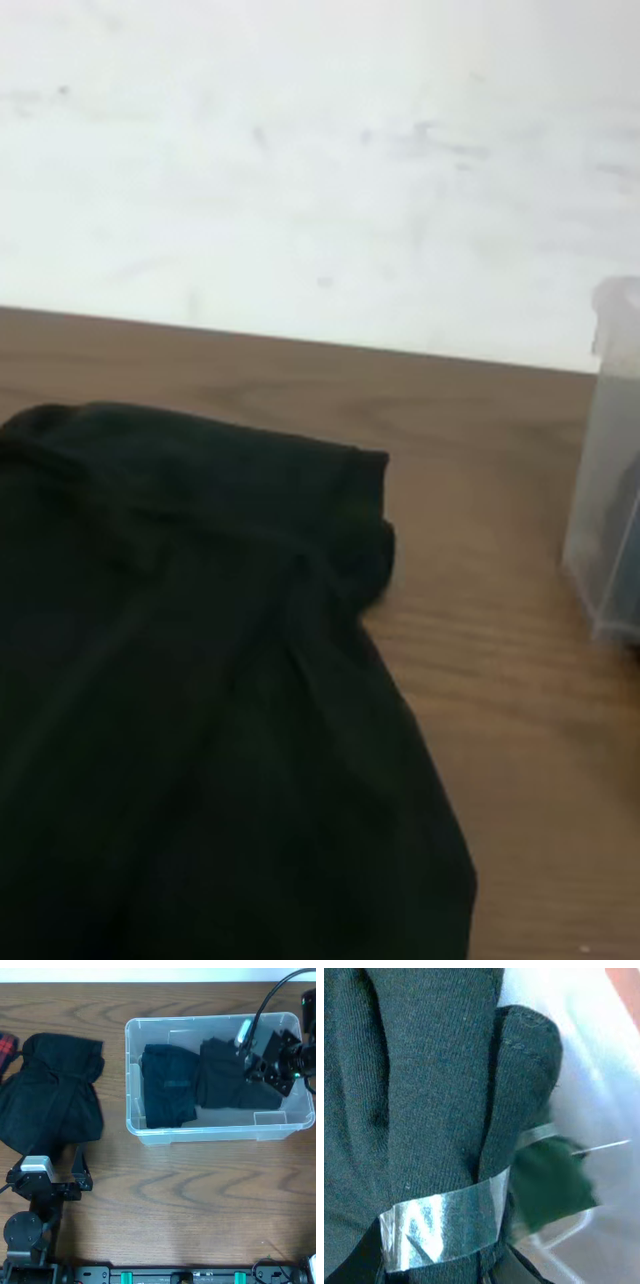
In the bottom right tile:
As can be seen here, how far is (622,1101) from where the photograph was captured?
1.191 ft

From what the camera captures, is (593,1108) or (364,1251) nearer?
(364,1251)

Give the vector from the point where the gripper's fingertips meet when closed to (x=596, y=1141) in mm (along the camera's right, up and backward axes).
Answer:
(143, 17, -252)

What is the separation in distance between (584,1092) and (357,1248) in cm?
33.0

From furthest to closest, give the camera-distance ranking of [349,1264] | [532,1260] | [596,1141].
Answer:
[596,1141] > [532,1260] > [349,1264]

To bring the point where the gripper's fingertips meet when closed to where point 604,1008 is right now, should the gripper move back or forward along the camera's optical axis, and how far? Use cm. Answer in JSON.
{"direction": "forward", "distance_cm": 28.0}

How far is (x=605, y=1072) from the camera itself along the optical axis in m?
0.363

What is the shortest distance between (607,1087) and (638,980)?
0.150m

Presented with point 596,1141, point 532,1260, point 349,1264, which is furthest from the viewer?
point 596,1141

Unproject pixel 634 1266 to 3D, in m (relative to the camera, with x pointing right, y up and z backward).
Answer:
(0.162, -0.152, -0.338)

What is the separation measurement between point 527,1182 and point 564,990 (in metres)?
0.246

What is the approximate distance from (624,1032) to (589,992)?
0.065 meters

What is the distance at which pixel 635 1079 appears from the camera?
0.372 m

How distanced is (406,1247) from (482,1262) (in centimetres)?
1.8

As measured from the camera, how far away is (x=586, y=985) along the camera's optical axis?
1.215 ft

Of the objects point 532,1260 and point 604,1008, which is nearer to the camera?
point 532,1260

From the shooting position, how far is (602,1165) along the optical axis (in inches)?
13.58

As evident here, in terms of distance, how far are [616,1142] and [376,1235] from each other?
13.24 inches

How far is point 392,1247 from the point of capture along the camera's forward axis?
6.7 centimetres

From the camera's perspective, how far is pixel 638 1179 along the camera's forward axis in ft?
1.164

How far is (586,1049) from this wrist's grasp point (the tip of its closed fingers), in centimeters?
32.4

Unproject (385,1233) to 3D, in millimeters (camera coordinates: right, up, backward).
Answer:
(-24, -27, -69)

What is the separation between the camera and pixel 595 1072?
1.177ft

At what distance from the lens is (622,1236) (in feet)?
1.114

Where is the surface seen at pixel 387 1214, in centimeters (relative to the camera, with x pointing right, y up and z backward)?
(-2.4, -2.3, -7.0)

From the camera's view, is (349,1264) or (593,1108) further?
(593,1108)

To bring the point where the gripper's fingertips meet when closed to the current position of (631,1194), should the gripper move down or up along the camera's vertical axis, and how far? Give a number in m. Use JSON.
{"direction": "down", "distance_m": 0.042}
